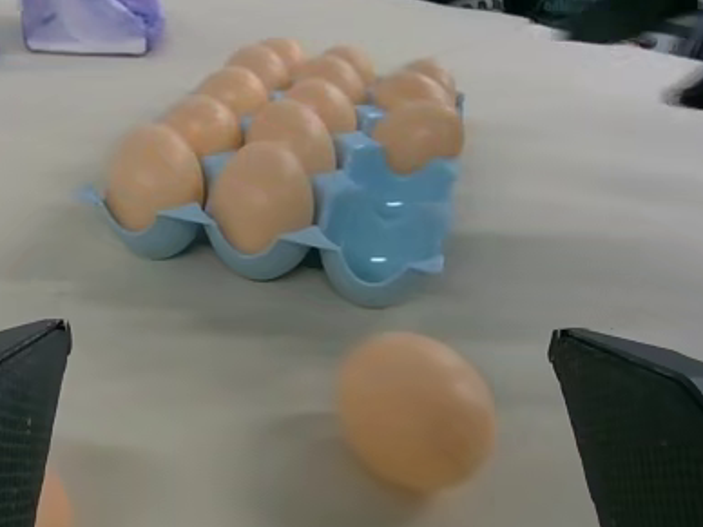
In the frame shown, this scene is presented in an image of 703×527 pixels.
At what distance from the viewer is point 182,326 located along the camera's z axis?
0.251 metres

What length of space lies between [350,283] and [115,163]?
0.344 feet

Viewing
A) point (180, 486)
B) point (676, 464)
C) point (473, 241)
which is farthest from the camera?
point (473, 241)

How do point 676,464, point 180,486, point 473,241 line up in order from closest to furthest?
point 676,464 < point 180,486 < point 473,241

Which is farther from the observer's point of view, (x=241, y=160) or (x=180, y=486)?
(x=241, y=160)

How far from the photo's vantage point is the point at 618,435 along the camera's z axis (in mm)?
88

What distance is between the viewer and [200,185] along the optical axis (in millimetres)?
276

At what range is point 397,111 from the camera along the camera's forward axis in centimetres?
35.2

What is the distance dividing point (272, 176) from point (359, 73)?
18.6cm

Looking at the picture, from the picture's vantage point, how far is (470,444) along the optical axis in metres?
0.186

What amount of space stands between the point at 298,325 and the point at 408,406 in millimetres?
83

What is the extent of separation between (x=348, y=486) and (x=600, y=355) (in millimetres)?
113

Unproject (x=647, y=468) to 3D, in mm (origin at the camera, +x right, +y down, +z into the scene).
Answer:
(32, 23, 81)

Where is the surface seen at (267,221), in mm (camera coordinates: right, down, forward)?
(-31, -15, 261)

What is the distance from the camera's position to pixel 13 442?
7.5 centimetres

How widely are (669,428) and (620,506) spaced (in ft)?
0.045

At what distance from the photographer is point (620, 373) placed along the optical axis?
0.292ft

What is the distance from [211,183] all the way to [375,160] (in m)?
0.080

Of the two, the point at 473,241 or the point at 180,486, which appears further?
the point at 473,241

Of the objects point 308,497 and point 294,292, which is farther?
point 294,292

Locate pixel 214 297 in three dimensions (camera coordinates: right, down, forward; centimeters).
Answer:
(-5.3, 1.3, 27.0)

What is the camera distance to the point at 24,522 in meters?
0.078

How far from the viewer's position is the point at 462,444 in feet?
0.609
